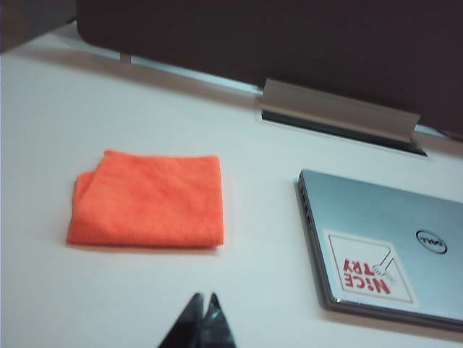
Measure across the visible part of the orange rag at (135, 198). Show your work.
Real size ≈ 16.5 cm
Opposite edges: (73, 196), (221, 201)
Size in the image = √((221 - 73)² + (201 - 196)²) = 148 px
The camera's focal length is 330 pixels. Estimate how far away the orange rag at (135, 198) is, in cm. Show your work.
Distance = focal length × real size / size in the image = 330 × 16.5 / 148 = 36.8 cm
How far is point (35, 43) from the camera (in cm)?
73.5
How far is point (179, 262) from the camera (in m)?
0.337
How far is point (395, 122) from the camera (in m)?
0.771
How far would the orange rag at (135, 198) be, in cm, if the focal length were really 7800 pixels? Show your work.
Distance = focal length × real size / size in the image = 7800 × 16.5 / 148 = 869.6 cm
